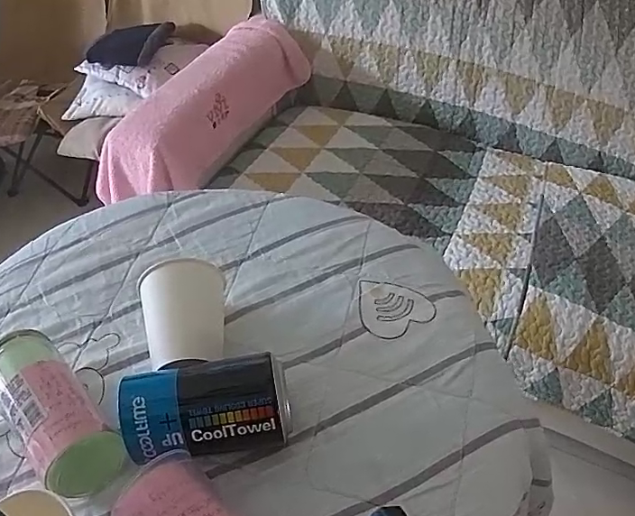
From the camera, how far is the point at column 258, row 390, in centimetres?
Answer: 34.4 cm.
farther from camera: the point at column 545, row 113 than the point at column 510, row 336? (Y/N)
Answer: Y.
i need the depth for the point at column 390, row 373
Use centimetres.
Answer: 41.2 cm.
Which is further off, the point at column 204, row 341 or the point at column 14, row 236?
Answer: The point at column 14, row 236.
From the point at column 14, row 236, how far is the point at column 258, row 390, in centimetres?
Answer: 171.7 cm.
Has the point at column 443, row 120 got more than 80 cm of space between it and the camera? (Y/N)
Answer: Y.
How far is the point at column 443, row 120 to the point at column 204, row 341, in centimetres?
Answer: 105.9 cm.
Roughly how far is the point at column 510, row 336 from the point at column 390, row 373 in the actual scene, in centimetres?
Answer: 54.9 cm.
